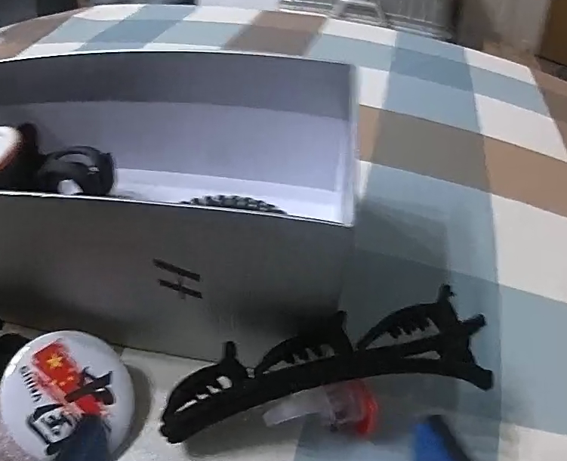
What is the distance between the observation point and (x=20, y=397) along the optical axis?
0.114m

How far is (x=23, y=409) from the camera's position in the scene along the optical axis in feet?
0.370

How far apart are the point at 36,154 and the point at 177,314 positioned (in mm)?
87

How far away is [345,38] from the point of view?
36.7 centimetres

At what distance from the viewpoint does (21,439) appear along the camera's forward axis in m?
0.109

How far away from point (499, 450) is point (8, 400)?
15.2 centimetres

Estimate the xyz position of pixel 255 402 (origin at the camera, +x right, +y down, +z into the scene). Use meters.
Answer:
(-0.007, 0.044, 0.114)

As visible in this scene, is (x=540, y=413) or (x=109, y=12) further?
(x=109, y=12)

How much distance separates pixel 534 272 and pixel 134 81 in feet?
0.623

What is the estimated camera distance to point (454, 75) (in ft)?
1.089

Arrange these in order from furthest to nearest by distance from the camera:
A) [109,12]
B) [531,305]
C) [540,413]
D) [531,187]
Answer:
[109,12]
[531,187]
[531,305]
[540,413]

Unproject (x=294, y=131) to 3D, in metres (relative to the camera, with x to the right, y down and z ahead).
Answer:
(0.005, -0.042, 0.191)

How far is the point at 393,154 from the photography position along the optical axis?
238 millimetres

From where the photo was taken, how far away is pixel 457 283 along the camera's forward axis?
175 millimetres

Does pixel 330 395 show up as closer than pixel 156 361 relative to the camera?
Yes

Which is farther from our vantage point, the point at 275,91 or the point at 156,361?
the point at 275,91

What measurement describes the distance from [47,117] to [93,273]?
11.7 centimetres

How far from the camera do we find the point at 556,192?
22.9cm

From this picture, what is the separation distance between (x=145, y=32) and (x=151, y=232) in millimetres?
329

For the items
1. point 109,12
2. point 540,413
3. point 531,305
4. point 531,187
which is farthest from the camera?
point 109,12

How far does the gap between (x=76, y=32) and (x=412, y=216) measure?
0.359 metres

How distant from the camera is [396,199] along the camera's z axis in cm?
21.0

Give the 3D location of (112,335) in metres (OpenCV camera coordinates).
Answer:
(-0.056, 0.034, 0.143)
